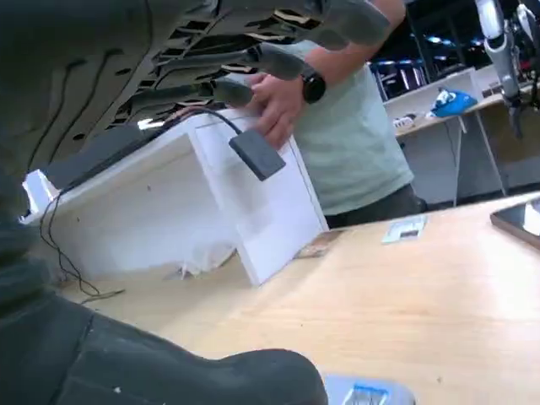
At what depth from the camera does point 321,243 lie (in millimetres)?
567

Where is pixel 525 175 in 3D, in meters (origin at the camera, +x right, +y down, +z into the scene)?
(1.803, -0.188, 2.469)

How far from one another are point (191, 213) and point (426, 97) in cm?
232.4

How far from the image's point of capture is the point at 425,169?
2.88 m

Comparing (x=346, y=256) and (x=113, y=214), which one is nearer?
(x=346, y=256)

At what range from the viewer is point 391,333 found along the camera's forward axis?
28.2 centimetres

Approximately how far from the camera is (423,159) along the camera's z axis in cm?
285.6

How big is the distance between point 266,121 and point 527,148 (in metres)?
2.57

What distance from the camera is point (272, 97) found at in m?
0.56

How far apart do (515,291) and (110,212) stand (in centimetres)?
100.6

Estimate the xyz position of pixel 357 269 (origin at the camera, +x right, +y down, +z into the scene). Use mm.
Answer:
(104, 80, 430)

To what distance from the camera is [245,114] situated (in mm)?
542

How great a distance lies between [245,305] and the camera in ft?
1.50

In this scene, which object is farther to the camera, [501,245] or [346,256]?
[346,256]

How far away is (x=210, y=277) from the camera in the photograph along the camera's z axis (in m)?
0.66

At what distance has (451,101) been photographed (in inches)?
92.92

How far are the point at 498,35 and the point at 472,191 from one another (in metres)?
1.35

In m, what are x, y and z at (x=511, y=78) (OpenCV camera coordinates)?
(1.171, -0.604, 1.697)

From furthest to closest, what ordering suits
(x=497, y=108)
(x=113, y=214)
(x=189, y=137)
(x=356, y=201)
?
(x=497, y=108)
(x=113, y=214)
(x=356, y=201)
(x=189, y=137)

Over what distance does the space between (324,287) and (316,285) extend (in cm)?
1.4

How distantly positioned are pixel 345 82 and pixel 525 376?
58.4 cm

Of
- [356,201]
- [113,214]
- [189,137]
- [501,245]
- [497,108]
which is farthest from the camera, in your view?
[497,108]

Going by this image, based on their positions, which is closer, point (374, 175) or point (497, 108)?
point (374, 175)
